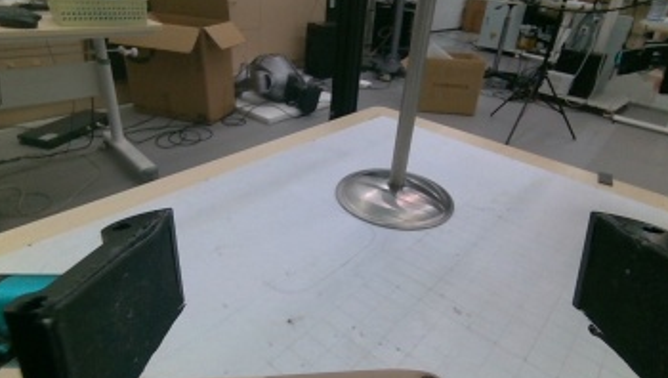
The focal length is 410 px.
Query: Which object, the spot at (422, 235) or the spot at (430, 176), has more distance to the camera?
Result: spot at (430, 176)
Query: Which one is less deep in the scene, the spot at (252, 193) or the spot at (23, 188)?
Result: spot at (252, 193)
Query: Compute the depth of the spot at (590, 191) in camera coordinates. Give it in cm.
Result: 59.8
Query: How far is it from the spot at (422, 235) over to the spot at (430, 176), in cm?
Result: 15.5
Query: Which is the more distant of the spot at (470, 105) and the spot at (52, 16)?
Result: spot at (470, 105)
